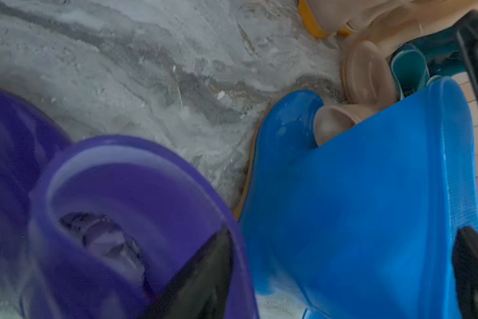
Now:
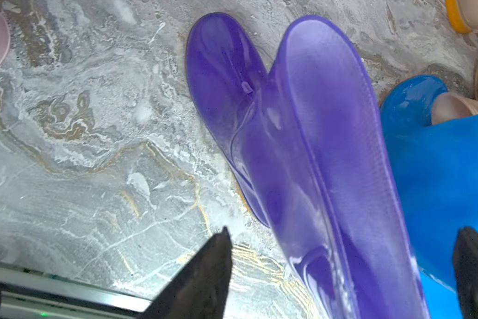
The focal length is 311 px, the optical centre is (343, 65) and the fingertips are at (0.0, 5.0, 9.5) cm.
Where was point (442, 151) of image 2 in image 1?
[336, 170]
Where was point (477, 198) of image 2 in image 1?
[390, 211]
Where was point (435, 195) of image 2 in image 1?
[345, 221]
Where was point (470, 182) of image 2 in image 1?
[376, 196]
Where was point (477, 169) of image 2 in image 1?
[378, 179]
